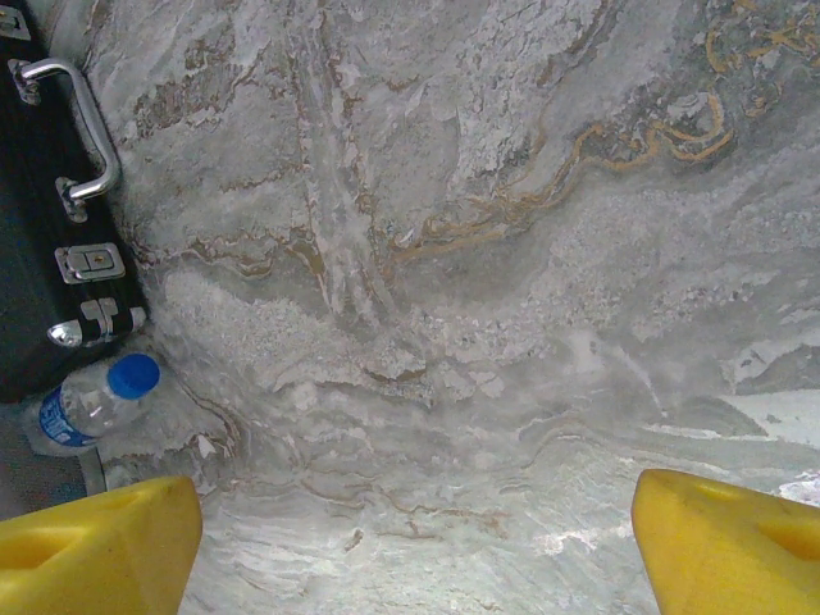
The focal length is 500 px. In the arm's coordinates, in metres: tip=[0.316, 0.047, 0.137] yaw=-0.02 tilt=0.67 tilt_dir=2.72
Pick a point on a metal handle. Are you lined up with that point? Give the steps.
Metal handle: pixel (41, 69)
Going straight down, the gripper lands at: (604, 347)
Offset right in the image ≈ -0.389 m
Offset up in the image ≈ 0.157 m
Image right, in the arm's axes = (cos(yaw), sin(yaw)) = (cos(-0.02), sin(-0.02)) = (1.000, -0.020)
Image up, in the arm's axes = (-sin(yaw), cos(yaw)) = (0.020, 1.000)
Move = offset right × image right + offset up × image up = -0.389 × (1.000, -0.020) + 0.157 × (0.020, 1.000) = (-0.386, 0.165) m
Target = tip + move = (0.316, 0.047) + (-0.386, 0.165) = (-0.070, 0.212) m
Distance to move = √((-0.386)² + 0.165²) = 0.420 m
Lined up (within 0.02 m)? 0.420 ≥ 0.02, so no
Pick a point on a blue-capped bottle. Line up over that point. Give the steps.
Blue-capped bottle: pixel (98, 400)
Going straight down, the gripper lands at: (604, 347)
Offset right in the image ≈ -0.344 m
Offset up in the image ≈ -0.081 m
Image right, in the arm's axes = (cos(yaw), sin(yaw)) = (cos(-0.02), sin(-0.02)) = (1.000, -0.020)
Image up, in the arm's axes = (-sin(yaw), cos(yaw)) = (0.020, 1.000)
Move = offset right × image right + offset up × image up = -0.344 × (1.000, -0.020) + (-0.081) × (0.020, 1.000) = (-0.346, -0.074) m
Target = tip + move = (0.316, 0.047) + (-0.346, -0.074) = (-0.030, -0.027) m
Distance to move = √((-0.346)² + (-0.074)²) = 0.354 m
Lined up already (within 0.02 m)? 0.354 ≥ 0.02, so no
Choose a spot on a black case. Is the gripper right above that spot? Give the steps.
Black case: pixel (72, 300)
Going straight down, the gripper lands at: (604, 347)
Offset right in the image ≈ -0.335 m
Offset up in the image ≈ -0.003 m
Image right, in the arm's axes = (cos(yaw), sin(yaw)) = (cos(-0.02), sin(-0.02)) = (1.000, -0.020)
Image up, in the arm's axes = (-sin(yaw), cos(yaw)) = (0.020, 1.000)
Move = offset right × image right + offset up × image up = -0.335 × (1.000, -0.020) + (-0.003) × (0.020, 1.000) = (-0.335, 0.004) m
Target = tip + move = (0.316, 0.047) + (-0.335, 0.004) = (-0.019, 0.051) m
Distance to move = √((-0.335)² + 0.004²) = 0.335 m
Lined up (within 0.02 m)? 0.335 ≥ 0.02, so no
